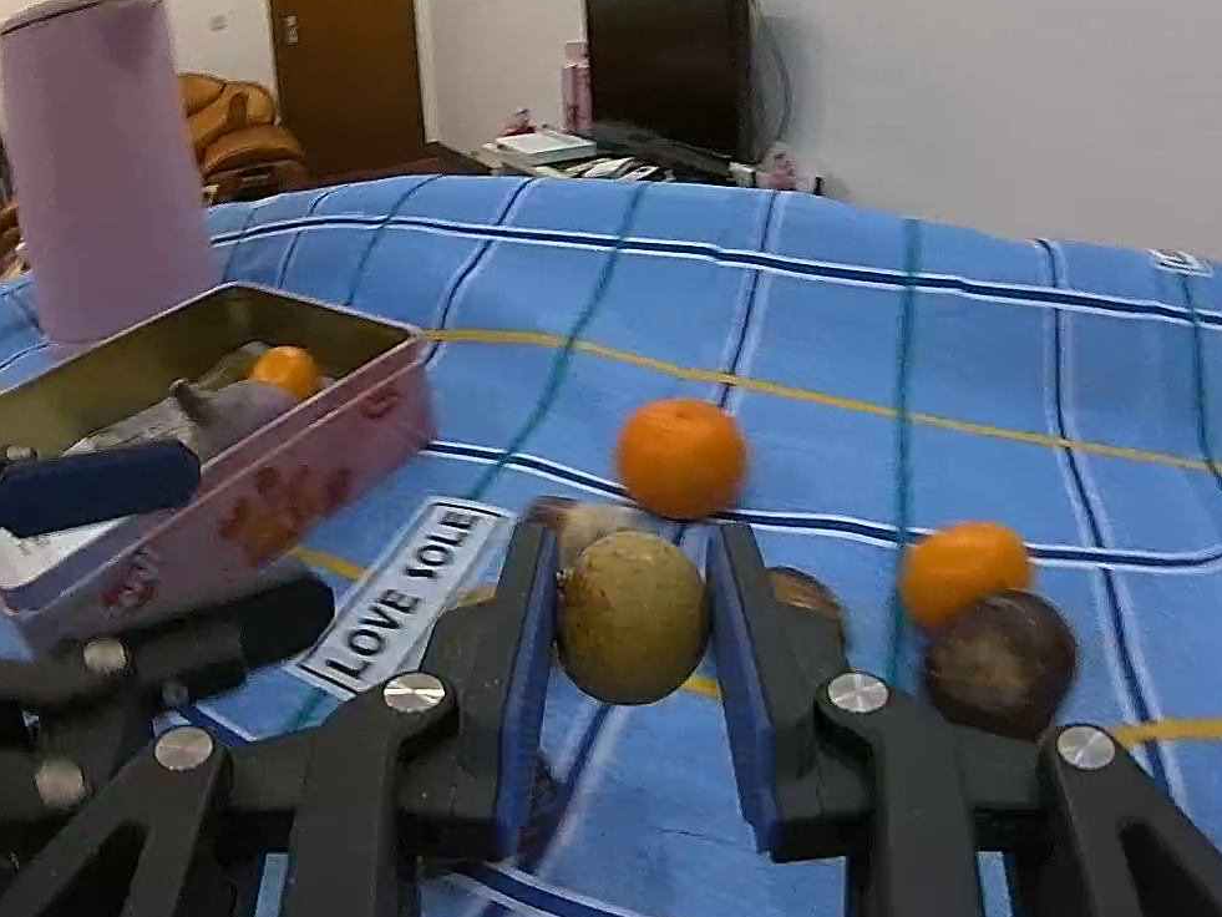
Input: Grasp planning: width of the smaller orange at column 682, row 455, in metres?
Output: 0.046 m
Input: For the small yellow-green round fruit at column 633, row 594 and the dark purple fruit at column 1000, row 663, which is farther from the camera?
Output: the dark purple fruit
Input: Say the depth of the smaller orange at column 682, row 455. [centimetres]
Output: 25.9 cm
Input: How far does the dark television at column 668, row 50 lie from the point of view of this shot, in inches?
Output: 75.9 in
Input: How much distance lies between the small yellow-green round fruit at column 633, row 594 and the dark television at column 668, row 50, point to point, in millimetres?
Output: 2002 mm
